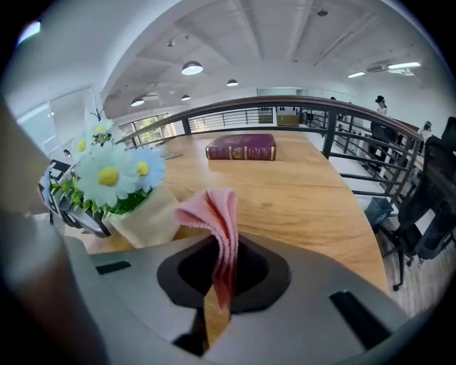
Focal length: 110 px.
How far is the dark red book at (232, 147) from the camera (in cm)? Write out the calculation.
Physical size ≈ 21.7 cm
Edge pixels: (206, 147), (276, 147)
Size in pixels = 276 - 206 = 70 px
Depth = focal length × physical size / size in pixels = 110 × 21.7 / 70 = 34.1 cm
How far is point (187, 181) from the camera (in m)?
0.272
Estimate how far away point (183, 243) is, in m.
0.074
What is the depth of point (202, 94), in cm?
469.0
